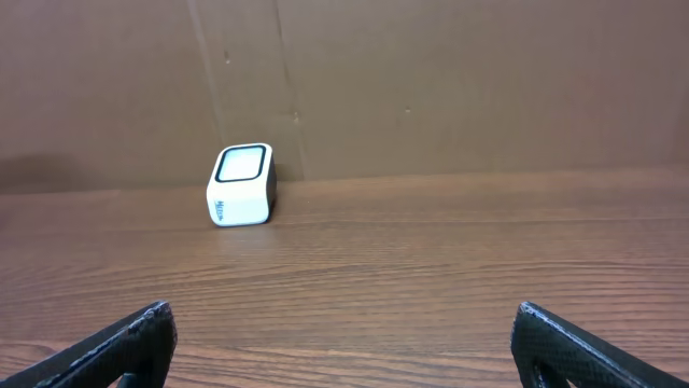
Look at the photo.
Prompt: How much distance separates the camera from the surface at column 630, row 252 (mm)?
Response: 382 mm.

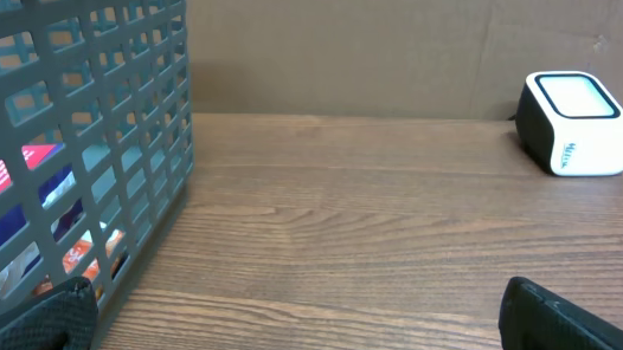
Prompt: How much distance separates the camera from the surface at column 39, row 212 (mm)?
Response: 176 mm.

